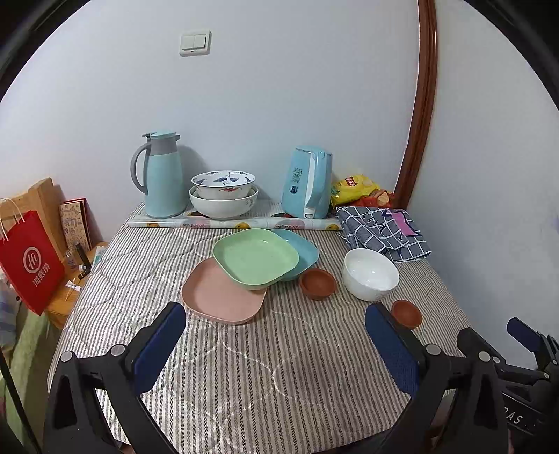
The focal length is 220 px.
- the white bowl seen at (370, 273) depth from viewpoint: 17.0 inches
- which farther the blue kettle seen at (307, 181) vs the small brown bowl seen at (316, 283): The blue kettle
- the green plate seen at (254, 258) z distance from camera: 16.4 inches
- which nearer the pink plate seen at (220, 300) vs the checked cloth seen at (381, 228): The pink plate
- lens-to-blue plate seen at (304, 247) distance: 19.4 inches
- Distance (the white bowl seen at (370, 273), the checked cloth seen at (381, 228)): 7.5 inches
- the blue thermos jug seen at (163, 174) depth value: 19.6 inches
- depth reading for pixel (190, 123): 21.5 inches
